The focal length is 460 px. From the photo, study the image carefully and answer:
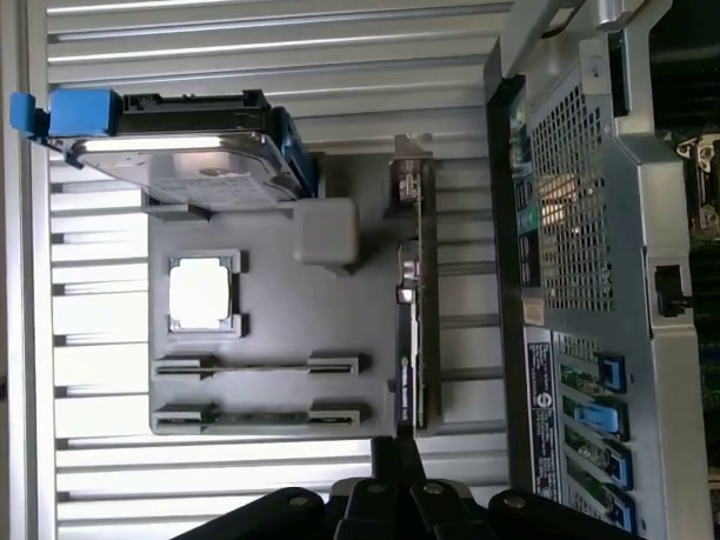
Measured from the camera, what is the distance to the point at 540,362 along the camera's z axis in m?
0.327

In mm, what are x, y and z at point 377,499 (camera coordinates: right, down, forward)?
(4, 51, 101)

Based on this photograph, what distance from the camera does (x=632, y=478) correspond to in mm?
193

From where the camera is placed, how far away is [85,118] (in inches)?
7.73

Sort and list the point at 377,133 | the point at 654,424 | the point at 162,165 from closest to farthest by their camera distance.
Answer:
the point at 654,424 → the point at 162,165 → the point at 377,133

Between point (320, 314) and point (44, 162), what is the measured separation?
25.4 cm

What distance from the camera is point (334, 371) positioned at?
0.321 metres

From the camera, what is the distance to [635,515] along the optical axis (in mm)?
192

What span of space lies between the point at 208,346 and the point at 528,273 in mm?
235

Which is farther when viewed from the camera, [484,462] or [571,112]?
[484,462]

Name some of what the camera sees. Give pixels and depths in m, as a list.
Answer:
- ram (258,415): 0.336 m
- upright hard drive (182,153): 0.210 m
- tall expansion card (411,307): 0.267 m
- processor (201,292): 0.332 m
- tray (288,330): 0.342 m

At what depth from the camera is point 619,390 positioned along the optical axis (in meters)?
0.197

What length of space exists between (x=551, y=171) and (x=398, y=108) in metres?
0.140

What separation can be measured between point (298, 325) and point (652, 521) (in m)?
0.236

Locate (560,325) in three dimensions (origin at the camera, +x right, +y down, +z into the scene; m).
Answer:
(0.114, 0.032, 0.263)

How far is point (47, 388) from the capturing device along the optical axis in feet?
1.163

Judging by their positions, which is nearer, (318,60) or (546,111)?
(546,111)

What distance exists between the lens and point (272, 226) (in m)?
0.347
